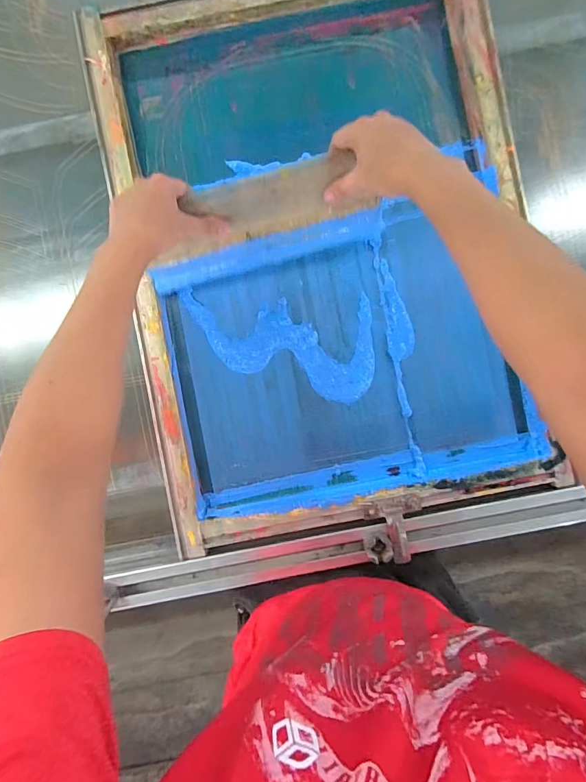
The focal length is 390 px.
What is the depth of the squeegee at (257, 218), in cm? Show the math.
Endpoints: (157, 271), (373, 203)
True size: about 29.1 cm
Size in pixels = sqrt((373 - 157)^2 + (271 - 203)^2) = 226 px
Depth = focal length * true size / size in pixels = 390 * 29.1 / 226 = 50.2 cm
